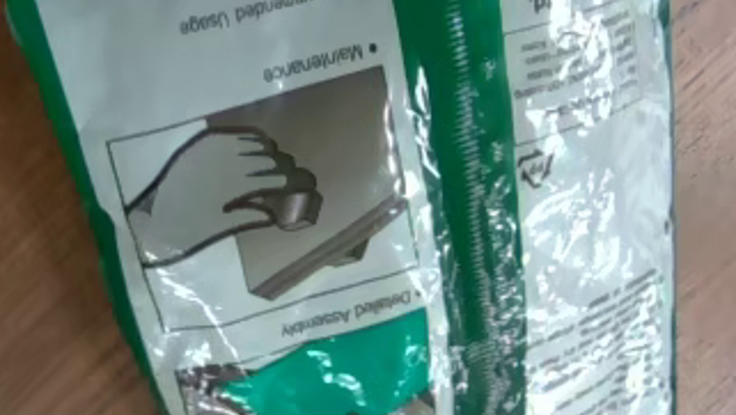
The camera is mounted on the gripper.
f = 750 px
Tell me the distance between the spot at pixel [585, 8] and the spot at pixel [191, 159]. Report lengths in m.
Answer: approx. 0.081 meters
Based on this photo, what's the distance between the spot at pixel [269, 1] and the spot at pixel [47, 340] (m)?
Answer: approx. 0.079 meters
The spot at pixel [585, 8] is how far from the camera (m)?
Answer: approx. 0.153 meters
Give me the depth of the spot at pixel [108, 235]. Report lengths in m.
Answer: approx. 0.126 meters
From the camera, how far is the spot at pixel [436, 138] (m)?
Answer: approx. 0.144 meters
